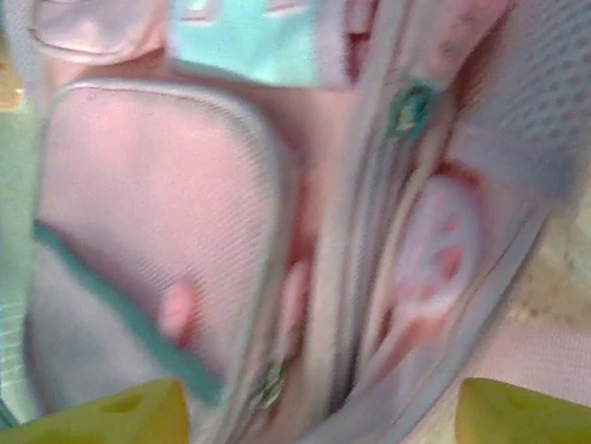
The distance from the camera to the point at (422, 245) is 13.2 cm.
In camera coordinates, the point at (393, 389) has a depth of 13.4 cm.
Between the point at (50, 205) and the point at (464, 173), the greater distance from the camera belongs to the point at (50, 205).
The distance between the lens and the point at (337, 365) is 15.0 cm.
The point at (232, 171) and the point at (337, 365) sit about 7.4 cm from each other.
